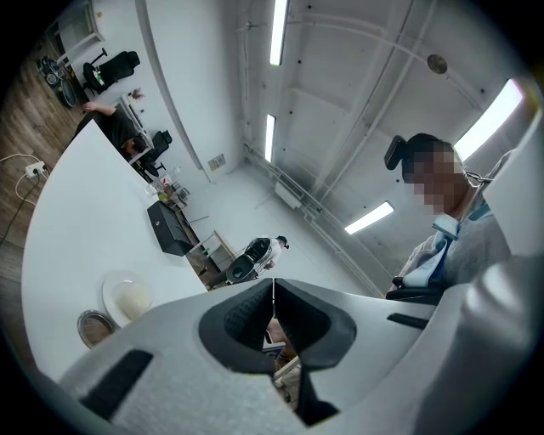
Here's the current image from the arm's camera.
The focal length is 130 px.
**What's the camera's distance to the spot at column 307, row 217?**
That's 292.0 centimetres.

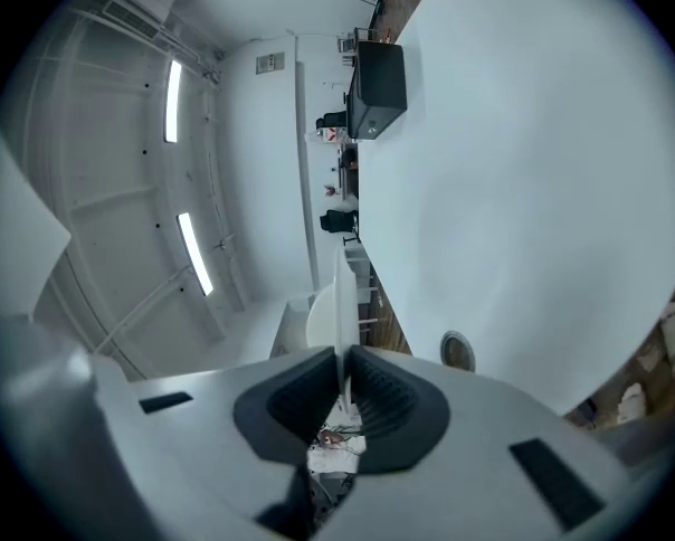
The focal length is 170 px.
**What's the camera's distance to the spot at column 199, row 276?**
That's 166.2 centimetres.

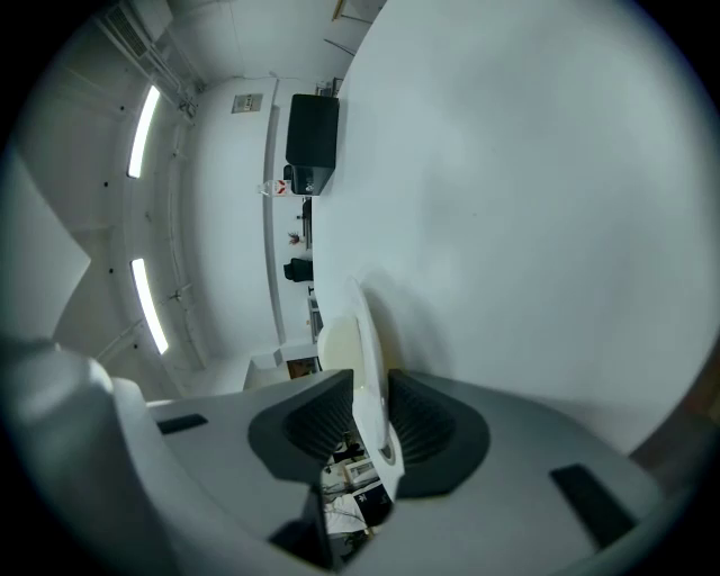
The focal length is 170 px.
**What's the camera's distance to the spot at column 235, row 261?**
That's 217.2 centimetres.

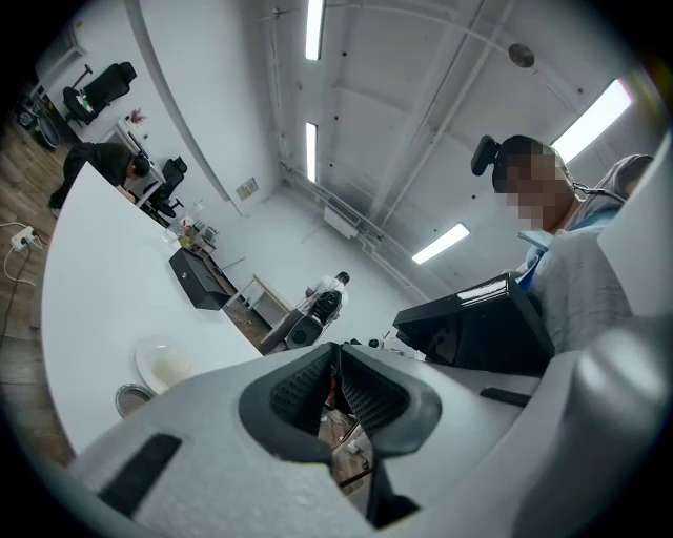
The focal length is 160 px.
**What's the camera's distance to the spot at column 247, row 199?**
That's 298.6 centimetres.

